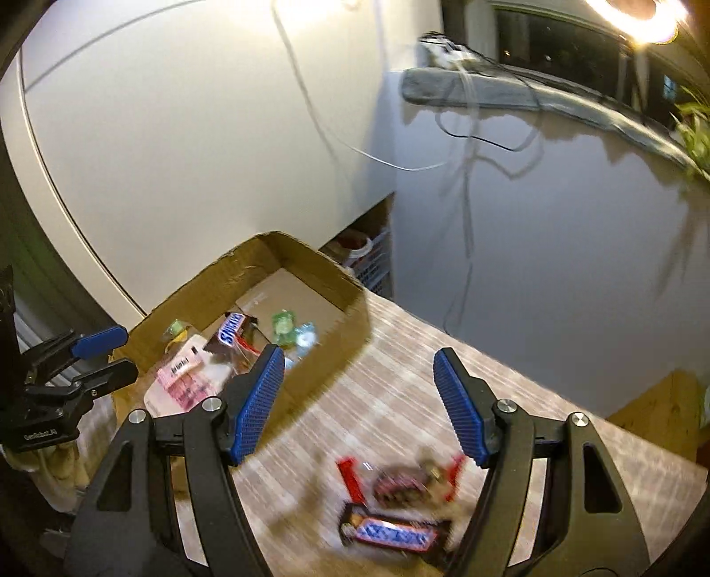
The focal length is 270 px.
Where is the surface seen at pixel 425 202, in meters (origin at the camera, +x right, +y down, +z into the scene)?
(0.172, -0.194, 0.647)

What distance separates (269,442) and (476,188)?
0.576m

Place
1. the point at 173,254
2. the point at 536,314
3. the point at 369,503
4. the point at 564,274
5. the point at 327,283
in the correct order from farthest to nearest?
the point at 536,314, the point at 564,274, the point at 173,254, the point at 327,283, the point at 369,503

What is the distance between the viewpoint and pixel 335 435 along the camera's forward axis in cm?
20.1

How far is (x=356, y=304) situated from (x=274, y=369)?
116 millimetres

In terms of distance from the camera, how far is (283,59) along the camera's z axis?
0.306m

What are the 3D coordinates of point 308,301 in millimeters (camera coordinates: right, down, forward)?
(-53, 24, 299)

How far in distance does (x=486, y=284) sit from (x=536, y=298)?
0.143 meters

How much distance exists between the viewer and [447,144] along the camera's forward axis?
1.650 ft

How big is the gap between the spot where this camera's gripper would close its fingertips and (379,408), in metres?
0.112

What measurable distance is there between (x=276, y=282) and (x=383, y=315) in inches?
5.41

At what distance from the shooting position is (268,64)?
294mm

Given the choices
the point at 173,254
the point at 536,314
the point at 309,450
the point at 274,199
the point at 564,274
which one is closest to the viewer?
the point at 309,450

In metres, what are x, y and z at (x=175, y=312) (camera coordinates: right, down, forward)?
(-0.204, 0.037, 0.259)

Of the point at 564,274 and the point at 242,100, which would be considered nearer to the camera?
the point at 242,100

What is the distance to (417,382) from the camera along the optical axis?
0.223 meters

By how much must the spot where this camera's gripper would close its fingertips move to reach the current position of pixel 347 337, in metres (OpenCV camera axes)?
(-0.009, 0.011, 0.092)

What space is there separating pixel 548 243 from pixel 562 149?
0.677 ft

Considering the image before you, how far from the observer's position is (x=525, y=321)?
629 mm

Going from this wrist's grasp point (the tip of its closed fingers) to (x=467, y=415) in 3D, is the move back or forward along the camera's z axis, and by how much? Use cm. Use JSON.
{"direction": "back", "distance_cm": 5.5}

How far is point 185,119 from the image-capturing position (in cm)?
25.4

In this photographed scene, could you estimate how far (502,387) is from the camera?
205 millimetres

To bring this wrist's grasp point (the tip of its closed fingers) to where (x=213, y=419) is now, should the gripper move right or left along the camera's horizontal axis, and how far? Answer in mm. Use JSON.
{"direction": "left", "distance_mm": 43}

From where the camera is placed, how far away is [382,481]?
14.5 cm

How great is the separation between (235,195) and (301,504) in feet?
1.299

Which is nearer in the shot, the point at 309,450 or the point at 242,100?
the point at 309,450

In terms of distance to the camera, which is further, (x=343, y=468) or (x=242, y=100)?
(x=242, y=100)
